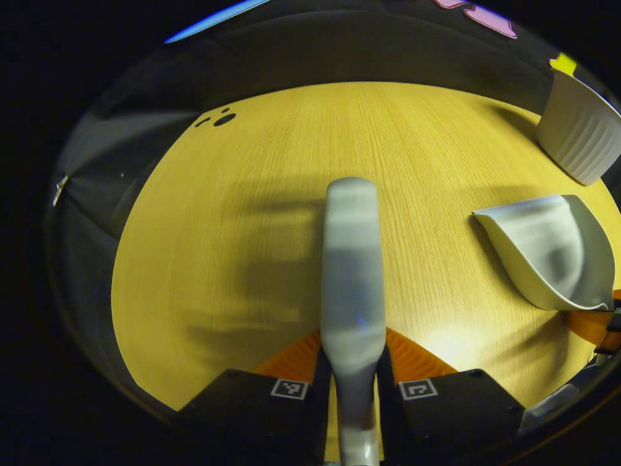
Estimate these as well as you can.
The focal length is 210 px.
depth from camera for the spot at (493, 173)
(A) 34.4 cm (B) 24.5 cm (C) 17.5 cm
Answer:
C
I'm trying to tell which is farther from the camera, the yellow desktop at pixel (247, 214) or the spot at (246, 129).
(A) the yellow desktop at pixel (247, 214) (B) the spot at (246, 129)
Answer:
B
How far back from the lens is the broom at pixel (352, 272)?
(A) 11.1 cm (B) 20.8 cm
Answer:
A
Let me know the depth of the spot at (269, 198).
(A) 22.0 cm (B) 45.7 cm (C) 197.1 cm (D) 94.9 cm
Answer:
A
